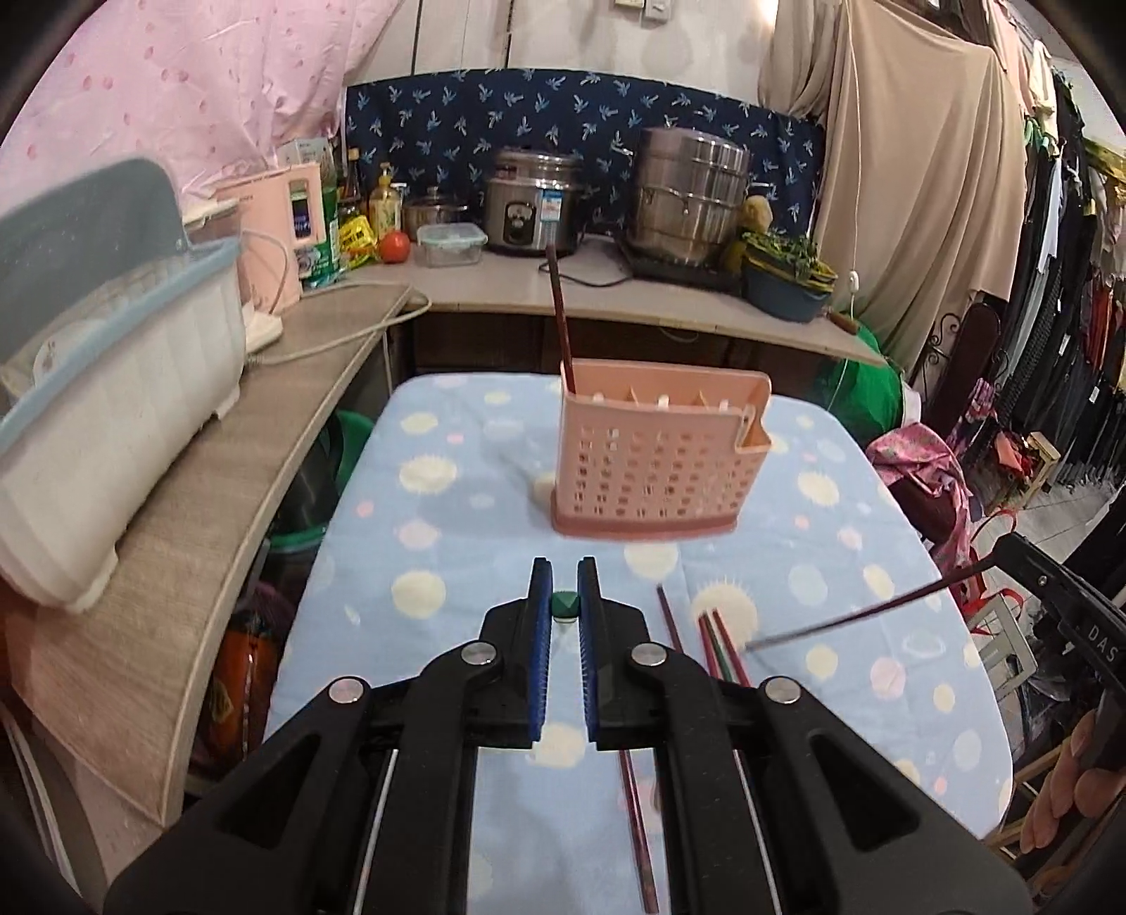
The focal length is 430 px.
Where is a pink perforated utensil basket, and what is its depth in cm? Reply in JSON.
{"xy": [655, 458], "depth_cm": 33.4}
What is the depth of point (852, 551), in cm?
38.9
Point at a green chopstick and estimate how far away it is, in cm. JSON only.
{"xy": [564, 604], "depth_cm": 12.0}
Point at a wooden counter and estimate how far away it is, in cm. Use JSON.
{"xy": [233, 479], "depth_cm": 30.6}
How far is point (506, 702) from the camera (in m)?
0.067
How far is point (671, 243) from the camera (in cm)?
87.1
